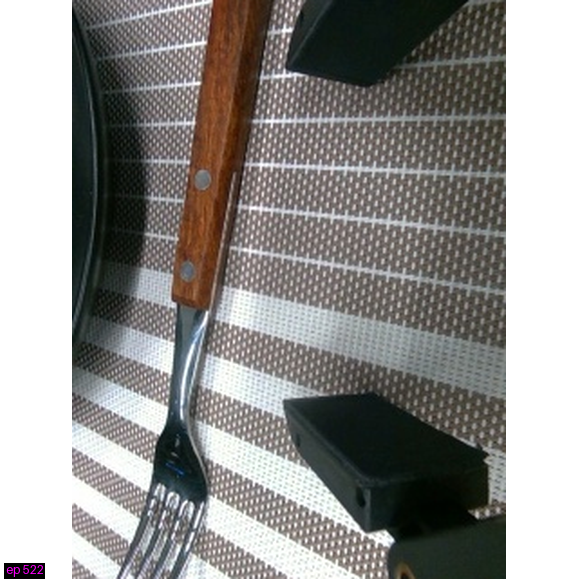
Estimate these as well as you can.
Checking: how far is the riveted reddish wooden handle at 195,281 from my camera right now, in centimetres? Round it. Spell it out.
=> eleven centimetres
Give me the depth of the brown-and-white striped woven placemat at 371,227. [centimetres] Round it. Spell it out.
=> ten centimetres
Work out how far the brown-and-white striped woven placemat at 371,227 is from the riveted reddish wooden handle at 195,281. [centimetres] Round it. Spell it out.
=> five centimetres
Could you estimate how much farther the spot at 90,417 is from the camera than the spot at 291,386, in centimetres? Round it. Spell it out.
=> four centimetres
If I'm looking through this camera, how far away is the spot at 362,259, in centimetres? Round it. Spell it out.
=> ten centimetres
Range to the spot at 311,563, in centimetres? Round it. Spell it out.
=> eleven centimetres
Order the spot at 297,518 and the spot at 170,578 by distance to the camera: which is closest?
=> the spot at 297,518
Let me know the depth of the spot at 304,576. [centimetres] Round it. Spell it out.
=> eleven centimetres
